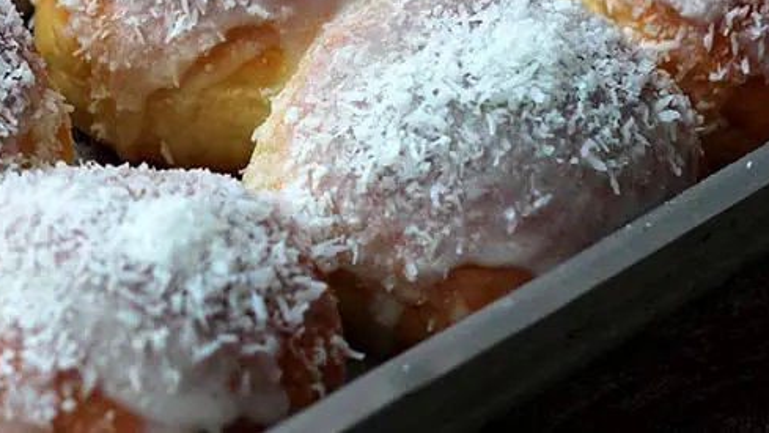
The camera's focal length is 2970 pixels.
> Tell me how far into the scene the sweet bread roll near (466, 145) sits, measured from the camera. Report lengths in millimetres. Reply in plain English.
Maybe 447 mm.
